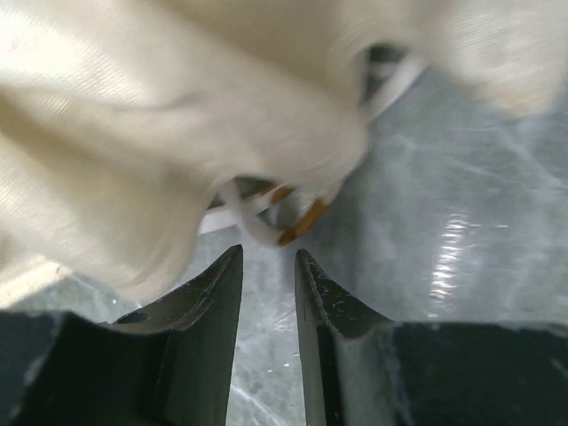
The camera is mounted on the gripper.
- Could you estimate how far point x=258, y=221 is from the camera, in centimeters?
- 18.0 cm
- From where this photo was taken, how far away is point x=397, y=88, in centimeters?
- 15.9 cm
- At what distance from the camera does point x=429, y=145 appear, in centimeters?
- 15.8 cm
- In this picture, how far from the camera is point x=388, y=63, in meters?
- 0.158 m
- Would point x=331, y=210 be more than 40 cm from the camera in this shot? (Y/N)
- N
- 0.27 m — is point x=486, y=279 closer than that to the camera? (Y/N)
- Y
